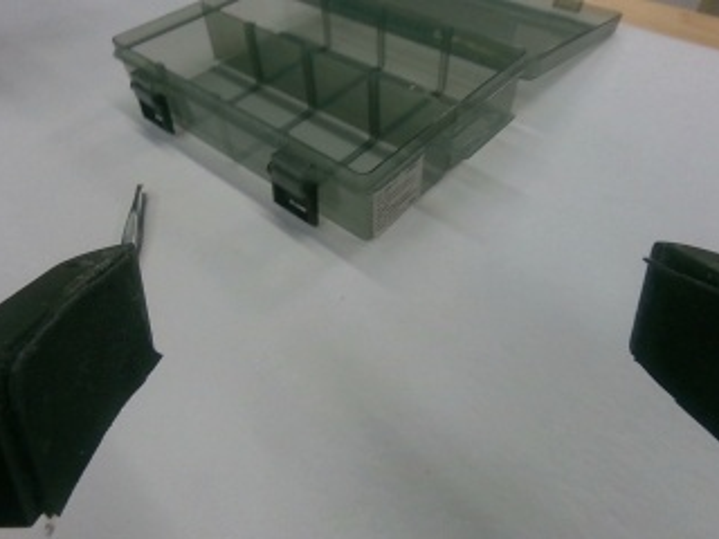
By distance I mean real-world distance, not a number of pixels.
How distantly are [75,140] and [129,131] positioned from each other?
32 mm

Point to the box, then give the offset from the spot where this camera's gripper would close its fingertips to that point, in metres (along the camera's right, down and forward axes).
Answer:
(329, 95), offset (-0.025, -0.106, 0.165)

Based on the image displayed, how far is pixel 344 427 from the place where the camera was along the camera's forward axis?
17.2cm

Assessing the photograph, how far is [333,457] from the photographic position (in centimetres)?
16.6

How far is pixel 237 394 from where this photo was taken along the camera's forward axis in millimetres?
182

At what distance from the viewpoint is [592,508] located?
0.151m

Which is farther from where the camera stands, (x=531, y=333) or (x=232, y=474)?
(x=531, y=333)

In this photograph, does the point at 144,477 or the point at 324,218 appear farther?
the point at 324,218

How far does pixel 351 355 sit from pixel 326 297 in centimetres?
3.0

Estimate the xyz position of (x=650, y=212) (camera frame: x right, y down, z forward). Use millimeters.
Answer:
(138, -27, 232)

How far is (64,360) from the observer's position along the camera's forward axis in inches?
2.52

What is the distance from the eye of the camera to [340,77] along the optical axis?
262 millimetres

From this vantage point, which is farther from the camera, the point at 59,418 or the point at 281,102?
the point at 281,102

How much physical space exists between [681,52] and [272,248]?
30.1cm

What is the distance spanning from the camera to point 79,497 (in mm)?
161

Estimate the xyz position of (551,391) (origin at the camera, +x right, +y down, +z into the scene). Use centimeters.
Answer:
(6.9, 4.4, 17.7)

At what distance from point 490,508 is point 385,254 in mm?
111

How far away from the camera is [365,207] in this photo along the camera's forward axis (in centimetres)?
20.8
